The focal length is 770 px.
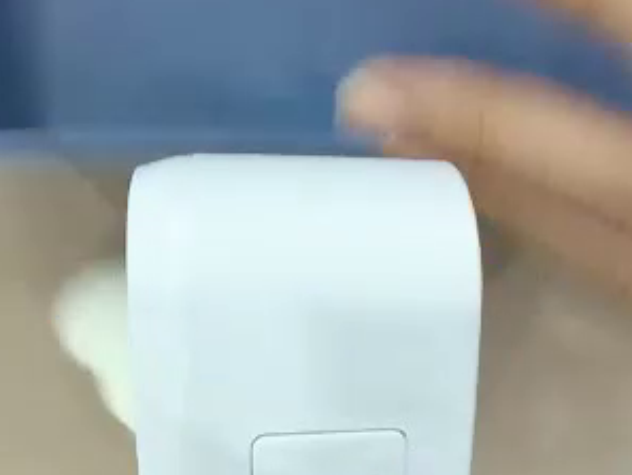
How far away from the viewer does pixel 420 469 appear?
3.90 inches

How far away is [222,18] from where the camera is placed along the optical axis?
0.270m

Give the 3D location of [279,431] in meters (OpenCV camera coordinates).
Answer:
(-0.004, 0.024, 0.095)

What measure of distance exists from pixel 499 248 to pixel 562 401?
0.236ft

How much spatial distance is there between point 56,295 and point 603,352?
0.222 metres

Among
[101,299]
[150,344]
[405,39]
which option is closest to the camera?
[150,344]

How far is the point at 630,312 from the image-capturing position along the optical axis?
1.005 ft

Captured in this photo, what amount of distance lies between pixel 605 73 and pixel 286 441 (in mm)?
245

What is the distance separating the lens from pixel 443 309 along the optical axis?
0.318 feet

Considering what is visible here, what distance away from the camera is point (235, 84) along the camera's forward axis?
0.273 m

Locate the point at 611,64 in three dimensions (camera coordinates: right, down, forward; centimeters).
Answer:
(11.8, -7.1, 28.9)

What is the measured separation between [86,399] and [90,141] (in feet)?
0.444

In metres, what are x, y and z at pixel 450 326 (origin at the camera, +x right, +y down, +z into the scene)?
(0.017, 0.011, 0.098)

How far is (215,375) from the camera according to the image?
0.094m

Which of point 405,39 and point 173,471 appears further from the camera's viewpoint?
point 405,39

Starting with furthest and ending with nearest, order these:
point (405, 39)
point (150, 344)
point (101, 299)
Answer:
point (405, 39) → point (101, 299) → point (150, 344)

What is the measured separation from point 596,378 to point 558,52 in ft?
0.440

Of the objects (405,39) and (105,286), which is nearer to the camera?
(105,286)

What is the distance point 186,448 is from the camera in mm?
94

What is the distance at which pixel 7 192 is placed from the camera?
0.890 feet

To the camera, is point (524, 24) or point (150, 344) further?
point (524, 24)

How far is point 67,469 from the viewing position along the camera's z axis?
0.284 m

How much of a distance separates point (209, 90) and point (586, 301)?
0.559 feet
